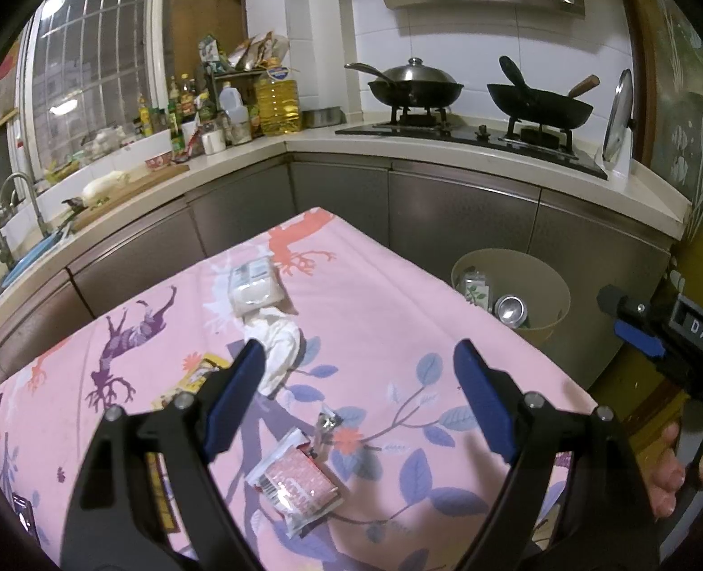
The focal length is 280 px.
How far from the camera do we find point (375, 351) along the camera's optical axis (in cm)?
29.0

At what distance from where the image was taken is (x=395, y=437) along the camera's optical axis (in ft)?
0.714

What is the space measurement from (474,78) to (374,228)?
0.727 meters

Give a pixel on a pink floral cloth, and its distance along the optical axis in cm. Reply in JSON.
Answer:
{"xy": [377, 305], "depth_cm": 34.1}

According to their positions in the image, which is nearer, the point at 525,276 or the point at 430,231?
the point at 525,276

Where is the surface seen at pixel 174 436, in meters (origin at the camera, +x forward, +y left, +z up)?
(0.057, 0.049, -0.042)

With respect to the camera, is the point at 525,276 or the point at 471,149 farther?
the point at 471,149

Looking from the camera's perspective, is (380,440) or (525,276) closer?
(380,440)

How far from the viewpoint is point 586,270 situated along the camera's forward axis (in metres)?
0.451

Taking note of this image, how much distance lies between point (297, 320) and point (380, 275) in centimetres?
12.8

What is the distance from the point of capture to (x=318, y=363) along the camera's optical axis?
28.4 cm

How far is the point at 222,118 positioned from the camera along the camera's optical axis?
2.796ft

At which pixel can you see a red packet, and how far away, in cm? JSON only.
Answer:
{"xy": [296, 483], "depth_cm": 16.5}

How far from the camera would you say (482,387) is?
86 mm

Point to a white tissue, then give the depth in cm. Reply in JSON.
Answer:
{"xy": [277, 339], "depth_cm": 28.8}

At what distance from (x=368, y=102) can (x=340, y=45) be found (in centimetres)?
31.2

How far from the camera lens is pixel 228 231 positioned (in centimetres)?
75.7

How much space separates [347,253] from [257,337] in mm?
194

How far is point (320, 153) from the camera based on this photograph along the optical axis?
75.3 centimetres

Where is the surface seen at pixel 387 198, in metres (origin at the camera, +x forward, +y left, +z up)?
(0.697, -0.094, 0.226)
